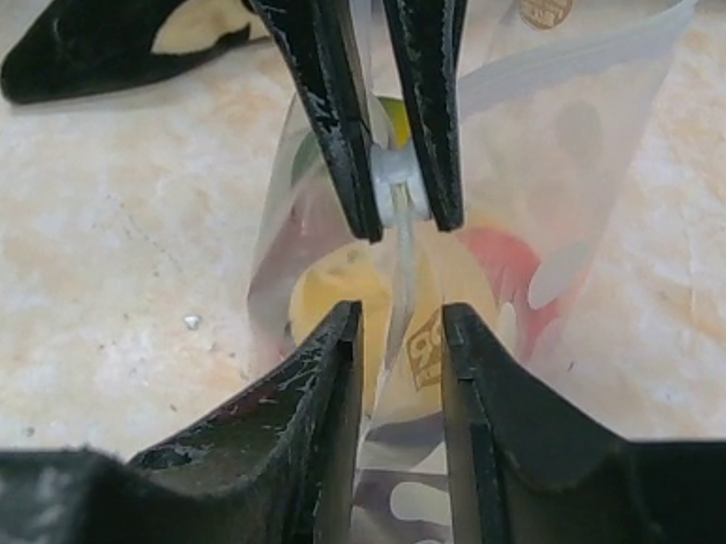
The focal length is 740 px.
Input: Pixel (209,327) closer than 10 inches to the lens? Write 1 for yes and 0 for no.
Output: 0
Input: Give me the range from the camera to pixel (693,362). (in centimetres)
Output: about 41.2 centimetres
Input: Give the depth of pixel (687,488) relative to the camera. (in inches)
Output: about 1.3 inches
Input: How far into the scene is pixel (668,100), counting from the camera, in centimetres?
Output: about 53.1 centimetres
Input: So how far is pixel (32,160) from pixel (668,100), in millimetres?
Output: about 439 millimetres
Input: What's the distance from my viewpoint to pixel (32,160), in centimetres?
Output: about 44.5 centimetres
